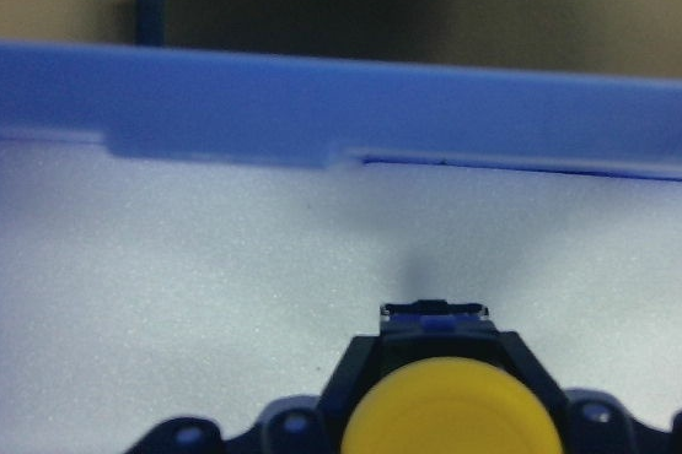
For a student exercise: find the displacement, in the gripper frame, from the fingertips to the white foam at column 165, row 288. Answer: Roughly 8.8cm to the left, 1.2cm up and 3.1cm forward.
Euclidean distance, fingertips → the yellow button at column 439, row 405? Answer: About 5.5cm from the yellow button at column 439, row 405.
